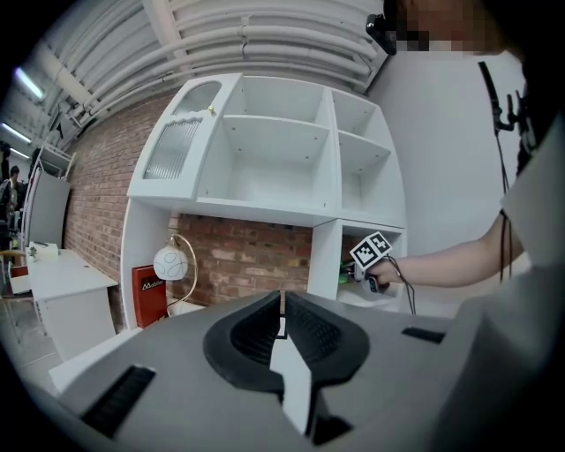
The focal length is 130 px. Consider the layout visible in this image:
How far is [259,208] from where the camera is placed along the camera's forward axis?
0.36m

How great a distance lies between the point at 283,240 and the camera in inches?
25.43

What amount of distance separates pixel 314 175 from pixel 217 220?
0.52m

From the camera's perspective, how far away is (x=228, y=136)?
0.47 m

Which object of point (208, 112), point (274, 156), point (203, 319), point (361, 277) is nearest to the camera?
point (203, 319)

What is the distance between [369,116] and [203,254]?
1155 mm

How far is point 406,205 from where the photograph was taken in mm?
394

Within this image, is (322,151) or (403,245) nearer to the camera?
(403,245)

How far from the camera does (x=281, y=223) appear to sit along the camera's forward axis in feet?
1.95

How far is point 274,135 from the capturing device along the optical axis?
465 millimetres

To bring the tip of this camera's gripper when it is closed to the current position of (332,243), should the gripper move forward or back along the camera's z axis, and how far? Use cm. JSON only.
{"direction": "forward", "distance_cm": 27.0}

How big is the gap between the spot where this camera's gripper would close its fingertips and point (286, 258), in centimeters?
53.7

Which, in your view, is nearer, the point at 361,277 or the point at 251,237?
the point at 361,277

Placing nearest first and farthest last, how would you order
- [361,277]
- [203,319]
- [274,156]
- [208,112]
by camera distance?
[203,319] < [361,277] < [208,112] < [274,156]

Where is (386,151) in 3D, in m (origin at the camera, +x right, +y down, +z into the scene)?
(0.431, -0.310, 0.430)

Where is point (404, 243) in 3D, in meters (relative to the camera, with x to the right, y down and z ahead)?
(0.433, 0.061, 0.374)

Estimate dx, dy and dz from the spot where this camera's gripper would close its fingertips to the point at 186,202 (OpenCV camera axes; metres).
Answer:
(-0.293, -0.123, 0.236)

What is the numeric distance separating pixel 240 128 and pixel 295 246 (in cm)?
56.7

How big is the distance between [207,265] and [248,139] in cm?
62.1

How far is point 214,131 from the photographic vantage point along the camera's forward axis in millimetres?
361

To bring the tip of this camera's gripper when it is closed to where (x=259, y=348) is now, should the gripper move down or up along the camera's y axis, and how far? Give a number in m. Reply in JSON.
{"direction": "down", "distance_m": 0.032}

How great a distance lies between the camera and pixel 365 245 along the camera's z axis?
0.31 meters

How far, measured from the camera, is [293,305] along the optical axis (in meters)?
0.10

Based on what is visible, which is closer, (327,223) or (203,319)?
(203,319)

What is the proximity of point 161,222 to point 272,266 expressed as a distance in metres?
0.56

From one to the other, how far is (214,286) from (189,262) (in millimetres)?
181

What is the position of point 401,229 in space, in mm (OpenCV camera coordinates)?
(418, 11, 379)
